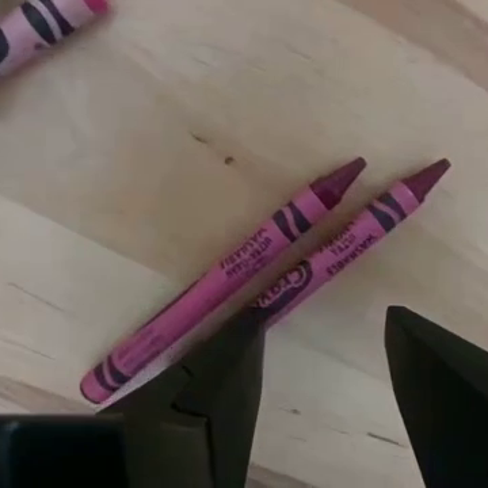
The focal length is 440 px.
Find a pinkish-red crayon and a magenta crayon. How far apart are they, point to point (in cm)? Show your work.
Pinkish-red crayon: at (393, 205), depth ≈ 10.6 cm
Magenta crayon: at (195, 304), depth ≈ 10.7 cm
Gap across the image ≈ 5.4 cm
Depth gap = 10.7 - 10.6 = 0.1 cm
Total distance = √(gap across the image² + depth gap²) = √(5.4² + 0.1²) = 5.4 cm
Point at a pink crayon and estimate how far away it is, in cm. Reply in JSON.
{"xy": [44, 21], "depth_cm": 9.0}
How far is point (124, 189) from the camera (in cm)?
10.7
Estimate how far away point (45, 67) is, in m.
0.098
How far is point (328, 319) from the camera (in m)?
0.119
